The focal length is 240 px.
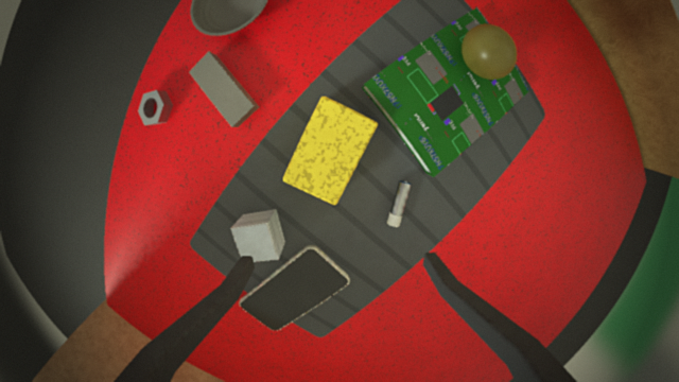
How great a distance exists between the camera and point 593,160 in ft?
0.867

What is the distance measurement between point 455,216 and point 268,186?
0.226 meters

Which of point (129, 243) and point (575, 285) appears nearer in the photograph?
point (129, 243)

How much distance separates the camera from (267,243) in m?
0.234

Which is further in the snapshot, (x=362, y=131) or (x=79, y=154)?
(x=79, y=154)

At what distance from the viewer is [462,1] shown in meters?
0.205

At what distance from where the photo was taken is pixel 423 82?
213 millimetres

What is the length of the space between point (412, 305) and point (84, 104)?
1.806m

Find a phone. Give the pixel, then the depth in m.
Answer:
[295, 289], 0.289 m

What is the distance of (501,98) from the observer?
0.217m

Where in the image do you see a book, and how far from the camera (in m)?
(442, 97), 0.217 m

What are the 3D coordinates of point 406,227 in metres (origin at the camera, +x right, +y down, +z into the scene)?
(0.080, 0.043, 0.279)

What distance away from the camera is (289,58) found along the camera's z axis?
0.740 feet

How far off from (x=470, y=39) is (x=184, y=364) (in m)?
0.701

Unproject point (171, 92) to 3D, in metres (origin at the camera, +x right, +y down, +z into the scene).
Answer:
(-0.202, -0.118, 0.227)

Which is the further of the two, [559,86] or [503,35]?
[559,86]

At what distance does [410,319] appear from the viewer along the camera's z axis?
0.323 metres

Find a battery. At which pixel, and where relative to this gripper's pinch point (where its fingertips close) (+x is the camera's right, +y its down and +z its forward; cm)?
(399, 203), offset (6.5, -2.9, 12.0)

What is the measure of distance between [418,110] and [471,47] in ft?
0.273

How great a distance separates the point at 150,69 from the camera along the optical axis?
21.5 cm

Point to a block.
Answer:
(223, 89)

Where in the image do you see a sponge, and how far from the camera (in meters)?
(329, 150), 0.214 meters

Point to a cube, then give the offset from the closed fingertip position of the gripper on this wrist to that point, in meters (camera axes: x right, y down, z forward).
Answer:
(259, 236), offset (-0.080, 0.003, 0.096)
